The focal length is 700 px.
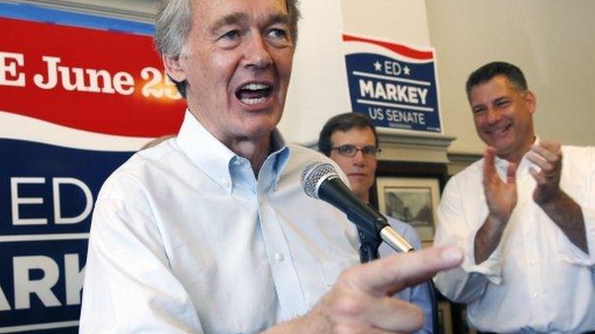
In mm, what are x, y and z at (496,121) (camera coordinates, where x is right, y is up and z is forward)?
(812, 187, 2877)

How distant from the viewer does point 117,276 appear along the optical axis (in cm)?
108

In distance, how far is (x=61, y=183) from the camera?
2445mm

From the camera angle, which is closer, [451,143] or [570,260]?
[570,260]

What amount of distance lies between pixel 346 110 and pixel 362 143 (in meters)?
0.53

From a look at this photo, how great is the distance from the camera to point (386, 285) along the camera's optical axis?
705 mm

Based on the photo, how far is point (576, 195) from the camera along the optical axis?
2.82 m

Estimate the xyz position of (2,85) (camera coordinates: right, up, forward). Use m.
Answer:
(-1.00, 0.28, 2.35)

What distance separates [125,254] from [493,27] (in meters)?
3.78

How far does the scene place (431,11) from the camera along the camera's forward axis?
405 centimetres

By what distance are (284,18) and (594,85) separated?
4.23 metres

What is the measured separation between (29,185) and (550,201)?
180cm

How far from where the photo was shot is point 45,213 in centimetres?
238

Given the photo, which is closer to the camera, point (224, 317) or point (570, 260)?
point (224, 317)

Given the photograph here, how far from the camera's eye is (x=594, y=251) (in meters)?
2.56

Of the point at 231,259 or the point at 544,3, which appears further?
the point at 544,3

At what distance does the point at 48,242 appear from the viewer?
7.79ft

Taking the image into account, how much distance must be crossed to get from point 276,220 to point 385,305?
0.66 meters

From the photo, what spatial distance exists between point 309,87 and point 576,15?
2.64m

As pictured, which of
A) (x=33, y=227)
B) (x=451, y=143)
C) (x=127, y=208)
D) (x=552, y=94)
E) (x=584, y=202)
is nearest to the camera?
(x=127, y=208)

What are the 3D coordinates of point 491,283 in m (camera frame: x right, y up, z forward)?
(0.76, -0.46, 2.77)

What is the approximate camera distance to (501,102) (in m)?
2.88

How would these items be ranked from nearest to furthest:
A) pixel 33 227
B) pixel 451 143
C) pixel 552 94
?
pixel 33 227 < pixel 451 143 < pixel 552 94
